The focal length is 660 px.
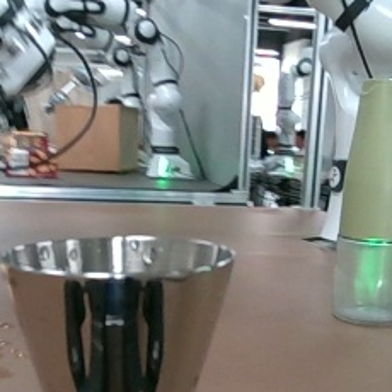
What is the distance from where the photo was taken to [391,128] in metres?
0.637

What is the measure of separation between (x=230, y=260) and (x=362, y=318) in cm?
54.6

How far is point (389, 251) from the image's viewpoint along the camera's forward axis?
25.07 inches

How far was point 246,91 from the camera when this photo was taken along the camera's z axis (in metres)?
2.444

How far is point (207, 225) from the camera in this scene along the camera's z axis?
137.8 centimetres

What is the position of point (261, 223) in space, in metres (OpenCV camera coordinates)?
(0.143, 0.064, 1.467)

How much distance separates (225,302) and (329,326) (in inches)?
4.96

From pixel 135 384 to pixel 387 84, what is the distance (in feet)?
1.897

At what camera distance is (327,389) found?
0.461 meters

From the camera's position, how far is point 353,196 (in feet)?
2.151

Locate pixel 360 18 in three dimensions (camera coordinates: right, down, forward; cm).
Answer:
(21.1, -22.8, 88.2)

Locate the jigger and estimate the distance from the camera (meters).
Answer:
(116, 321), 0.108 meters

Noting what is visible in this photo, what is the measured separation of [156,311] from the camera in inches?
4.32

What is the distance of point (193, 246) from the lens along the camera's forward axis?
143 mm
